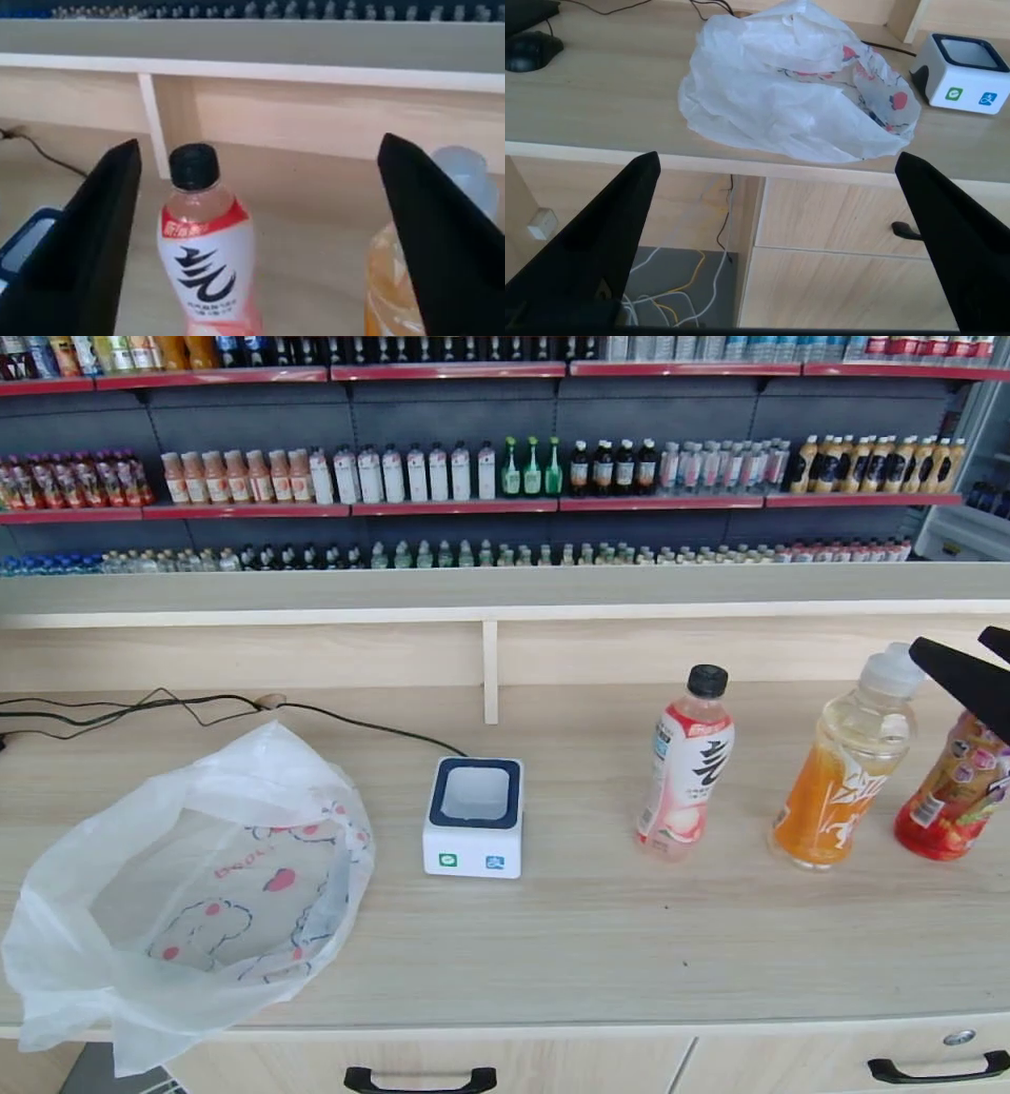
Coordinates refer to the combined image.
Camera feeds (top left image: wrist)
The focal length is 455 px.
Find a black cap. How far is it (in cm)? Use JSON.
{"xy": [193, 168], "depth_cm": 26.0}
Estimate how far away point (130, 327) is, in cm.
41.2
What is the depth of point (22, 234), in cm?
42.7
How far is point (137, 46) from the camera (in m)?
0.542
